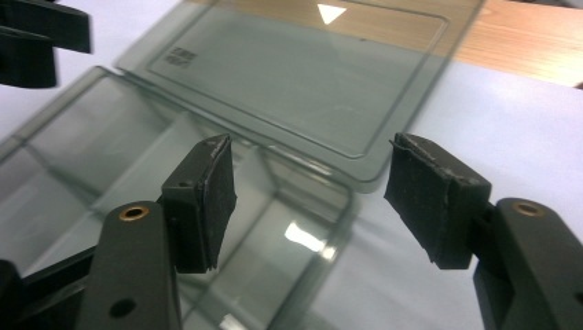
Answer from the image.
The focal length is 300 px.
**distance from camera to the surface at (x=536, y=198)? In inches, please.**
Approximately 5.3 inches.

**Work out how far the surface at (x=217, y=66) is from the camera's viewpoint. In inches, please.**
Approximately 9.3 inches.

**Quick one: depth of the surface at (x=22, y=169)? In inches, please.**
Approximately 7.3 inches.

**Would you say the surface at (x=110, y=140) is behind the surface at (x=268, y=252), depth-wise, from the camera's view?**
Yes.

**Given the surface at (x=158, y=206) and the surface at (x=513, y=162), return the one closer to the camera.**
The surface at (x=158, y=206).

